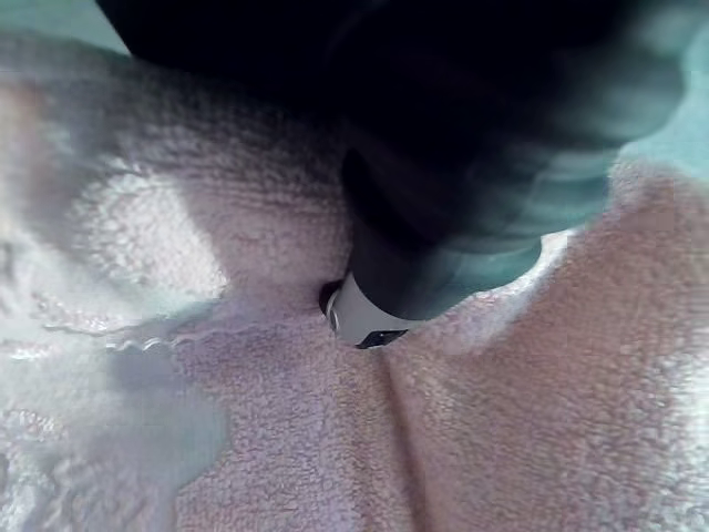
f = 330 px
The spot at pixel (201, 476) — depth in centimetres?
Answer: 12.9
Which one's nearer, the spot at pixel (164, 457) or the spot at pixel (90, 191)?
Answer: spot at pixel (90, 191)
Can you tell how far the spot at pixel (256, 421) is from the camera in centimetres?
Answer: 12.7
